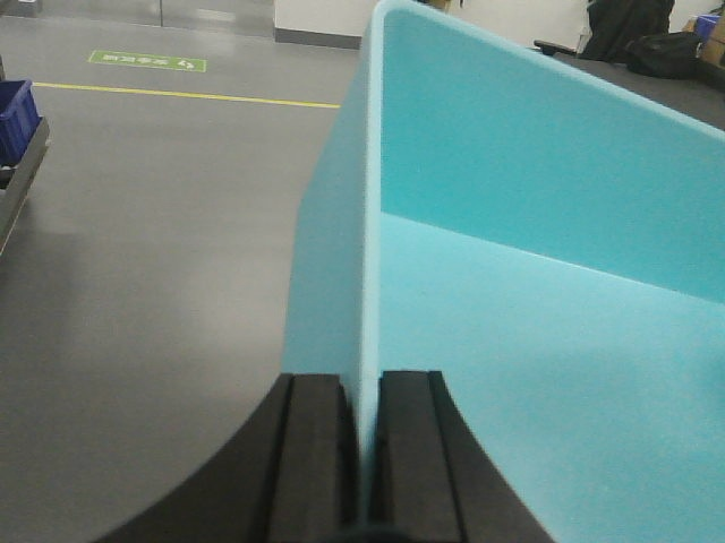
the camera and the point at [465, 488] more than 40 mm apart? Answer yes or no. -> Yes.
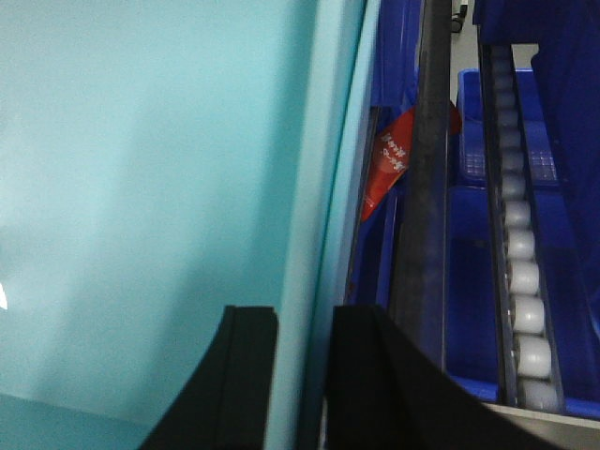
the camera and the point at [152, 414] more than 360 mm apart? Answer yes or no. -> No.
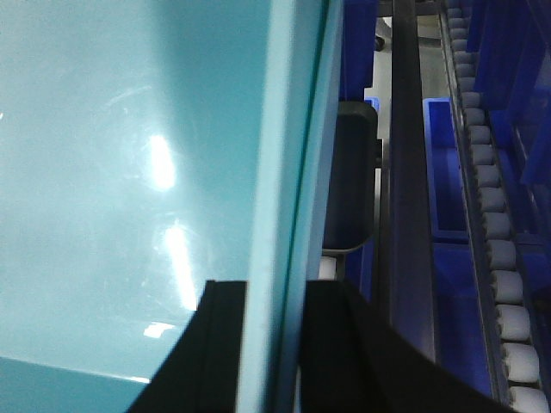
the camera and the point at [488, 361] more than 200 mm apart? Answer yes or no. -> Yes.
